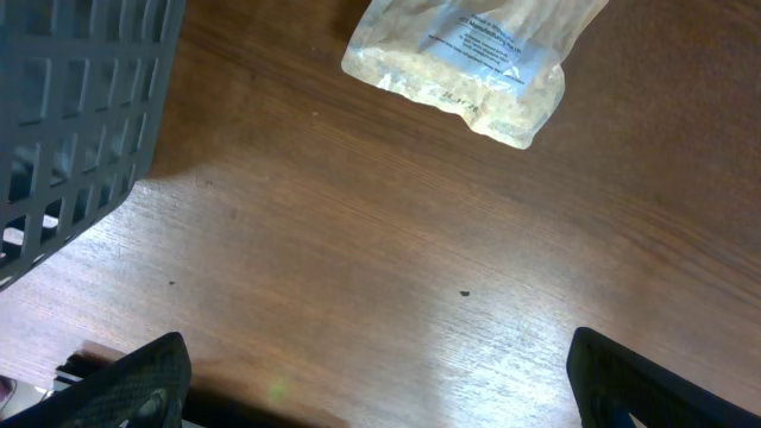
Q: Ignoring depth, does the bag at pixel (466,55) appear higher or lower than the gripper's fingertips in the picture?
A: In the picture, the bag at pixel (466,55) appears higher than the gripper's fingertips.
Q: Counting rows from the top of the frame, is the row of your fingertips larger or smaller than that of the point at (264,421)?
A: The row number is smaller for the fingertips.
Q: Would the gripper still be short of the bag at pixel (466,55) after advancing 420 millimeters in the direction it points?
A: No.
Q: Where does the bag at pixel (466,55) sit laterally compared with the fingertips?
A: Roughly 52 millimeters right.
